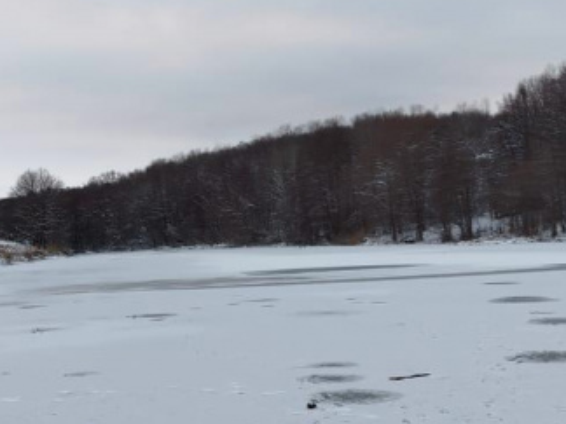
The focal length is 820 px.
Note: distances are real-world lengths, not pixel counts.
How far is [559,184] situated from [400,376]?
77041 mm

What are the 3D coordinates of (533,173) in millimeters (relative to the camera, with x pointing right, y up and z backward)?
(23185, 3675, -85189)

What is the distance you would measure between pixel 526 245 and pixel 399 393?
177 feet

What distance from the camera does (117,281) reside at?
113 feet

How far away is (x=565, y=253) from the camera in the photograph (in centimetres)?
4520

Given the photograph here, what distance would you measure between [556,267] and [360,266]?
32.7 feet

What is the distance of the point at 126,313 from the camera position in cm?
1983

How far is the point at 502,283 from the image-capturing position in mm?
25623

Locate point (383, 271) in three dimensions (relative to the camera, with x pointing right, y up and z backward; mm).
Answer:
(3900, -2432, -35183)

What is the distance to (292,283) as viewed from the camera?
95.6ft

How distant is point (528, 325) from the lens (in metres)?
15.2

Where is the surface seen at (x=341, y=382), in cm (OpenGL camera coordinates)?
(66, -209, -1039)

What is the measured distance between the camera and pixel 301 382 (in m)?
10.4

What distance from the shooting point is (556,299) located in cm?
1994

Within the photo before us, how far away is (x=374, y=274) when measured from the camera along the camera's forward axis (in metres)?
32.8

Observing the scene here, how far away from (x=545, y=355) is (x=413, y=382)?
2.58m
